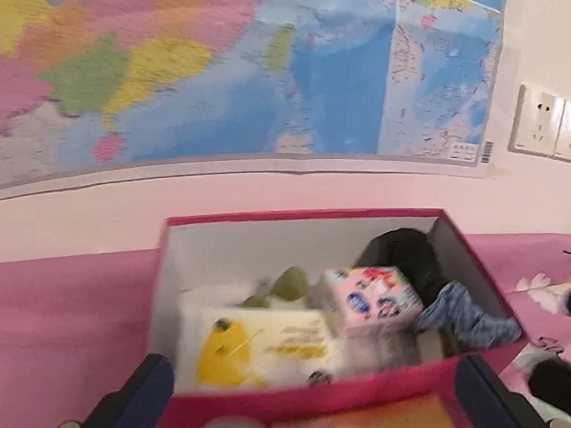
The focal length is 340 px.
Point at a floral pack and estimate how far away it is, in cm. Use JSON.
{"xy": [373, 300], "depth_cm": 24.8}
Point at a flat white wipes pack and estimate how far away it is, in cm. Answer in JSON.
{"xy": [255, 352], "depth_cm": 22.7}
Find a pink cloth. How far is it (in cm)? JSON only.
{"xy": [41, 313], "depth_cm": 29.9}
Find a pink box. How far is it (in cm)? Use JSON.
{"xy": [326, 395], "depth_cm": 19.2}
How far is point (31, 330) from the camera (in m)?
0.289
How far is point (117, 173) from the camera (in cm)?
28.7
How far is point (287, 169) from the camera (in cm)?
32.4
